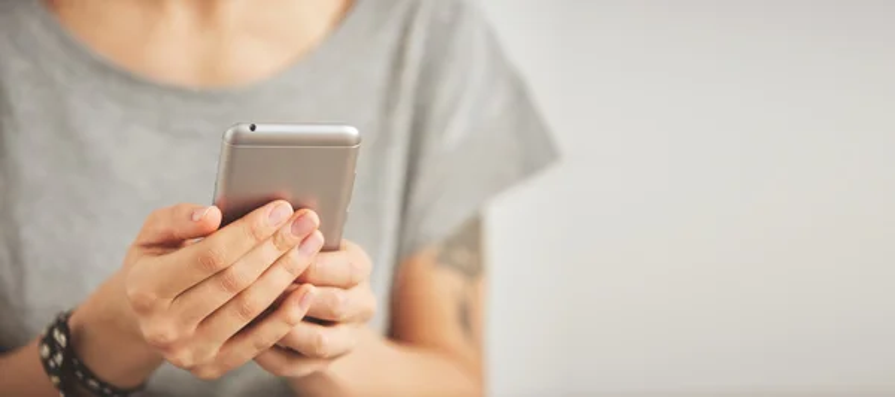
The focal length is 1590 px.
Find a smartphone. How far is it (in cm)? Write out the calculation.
Pixel: (290, 172)
Opposite edges: (218, 166), (354, 176)
Size in pixels = sqrt((354 - 218)^2 + (176 - 166)^2) = 136 px
Real size: about 7.4 cm
Depth = focal length * real size / size in pixels = 1590 * 7.4 / 136 = 86.5 cm
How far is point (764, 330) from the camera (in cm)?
103.1
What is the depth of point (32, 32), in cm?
95.9
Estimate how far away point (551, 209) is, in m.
1.01
